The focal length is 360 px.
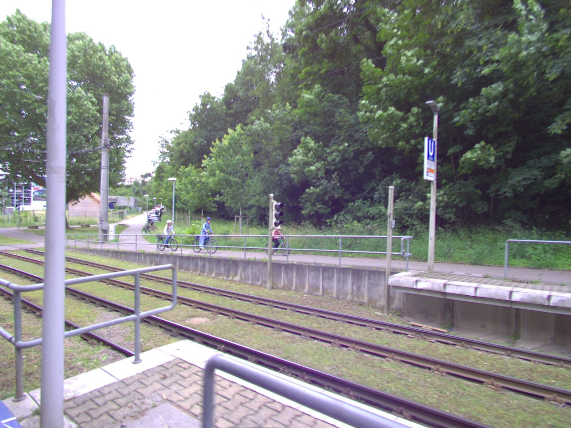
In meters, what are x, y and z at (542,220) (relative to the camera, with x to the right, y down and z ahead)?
(9.90, 0.22, 14.47)

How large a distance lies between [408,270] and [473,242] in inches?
186

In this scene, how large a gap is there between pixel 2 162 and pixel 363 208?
1381 inches

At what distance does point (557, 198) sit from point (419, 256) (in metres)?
7.54

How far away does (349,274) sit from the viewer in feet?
34.3

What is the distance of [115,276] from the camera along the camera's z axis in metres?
14.8

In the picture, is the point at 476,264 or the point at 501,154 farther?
the point at 501,154

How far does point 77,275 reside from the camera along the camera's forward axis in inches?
577

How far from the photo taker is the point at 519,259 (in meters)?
11.3

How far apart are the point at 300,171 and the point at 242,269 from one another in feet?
19.0

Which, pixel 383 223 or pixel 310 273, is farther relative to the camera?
pixel 383 223

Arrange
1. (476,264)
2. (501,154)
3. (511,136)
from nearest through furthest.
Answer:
1. (476,264)
2. (501,154)
3. (511,136)

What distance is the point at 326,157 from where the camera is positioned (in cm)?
1759

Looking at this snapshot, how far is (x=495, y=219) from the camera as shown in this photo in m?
15.2

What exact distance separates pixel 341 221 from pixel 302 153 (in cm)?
372

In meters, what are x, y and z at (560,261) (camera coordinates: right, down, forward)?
(7.49, 1.27, 10.29)

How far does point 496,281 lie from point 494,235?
5.06 m

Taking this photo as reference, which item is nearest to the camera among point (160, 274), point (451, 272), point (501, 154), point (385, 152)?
point (451, 272)

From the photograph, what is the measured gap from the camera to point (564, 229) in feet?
45.0

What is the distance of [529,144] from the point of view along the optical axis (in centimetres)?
1367

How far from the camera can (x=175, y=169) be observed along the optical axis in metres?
65.9

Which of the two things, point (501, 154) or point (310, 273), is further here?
point (501, 154)

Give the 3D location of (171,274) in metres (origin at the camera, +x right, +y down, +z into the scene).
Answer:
(-4.98, 2.55, 15.28)
